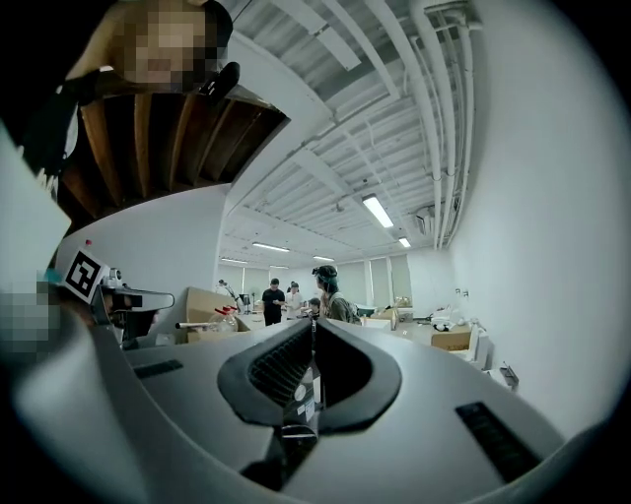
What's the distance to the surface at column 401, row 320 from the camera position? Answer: 424.7 cm
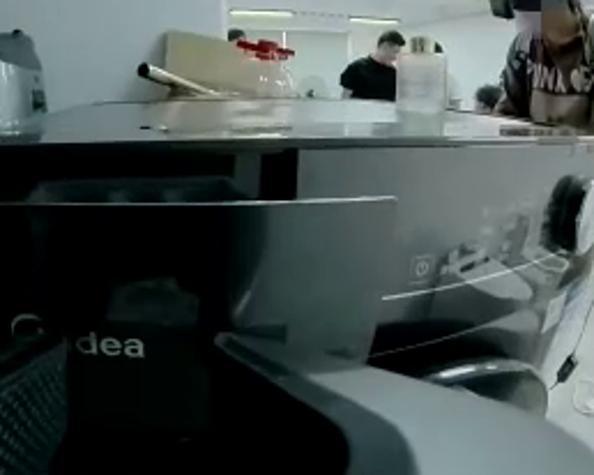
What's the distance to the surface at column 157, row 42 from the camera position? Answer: 127.2 cm
